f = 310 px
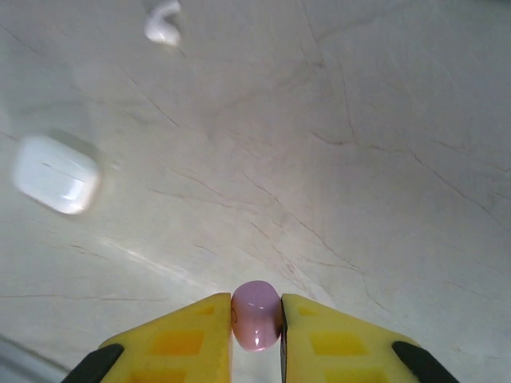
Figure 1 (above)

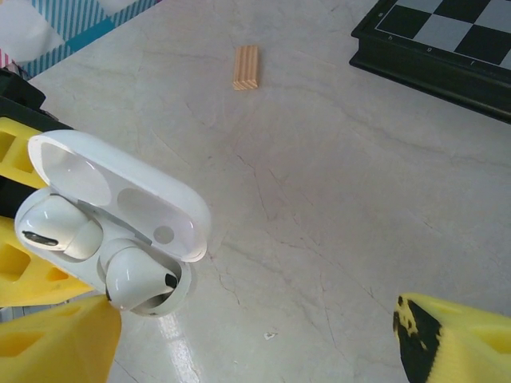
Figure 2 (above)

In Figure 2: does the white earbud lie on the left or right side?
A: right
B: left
B
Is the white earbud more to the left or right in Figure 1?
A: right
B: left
B
